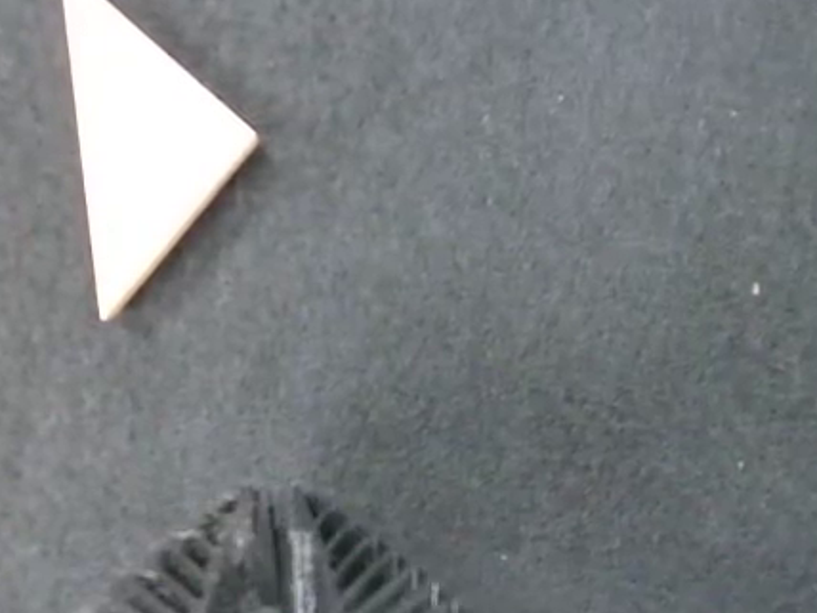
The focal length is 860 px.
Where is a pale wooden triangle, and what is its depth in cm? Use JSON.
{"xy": [144, 140], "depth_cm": 12.2}
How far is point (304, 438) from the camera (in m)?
0.136
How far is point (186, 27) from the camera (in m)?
0.126
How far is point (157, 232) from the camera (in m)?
0.124
